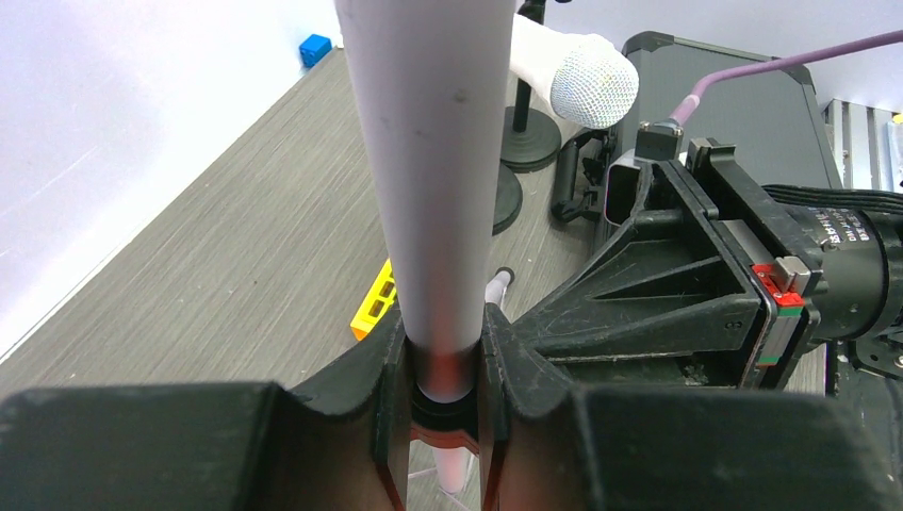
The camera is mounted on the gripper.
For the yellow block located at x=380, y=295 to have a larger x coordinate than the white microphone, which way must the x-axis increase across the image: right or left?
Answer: left
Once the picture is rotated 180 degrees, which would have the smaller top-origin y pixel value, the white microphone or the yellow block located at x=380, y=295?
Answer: the yellow block
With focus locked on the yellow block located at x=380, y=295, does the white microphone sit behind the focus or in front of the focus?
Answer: in front of the focus
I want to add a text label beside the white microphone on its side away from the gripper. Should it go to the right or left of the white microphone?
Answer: right
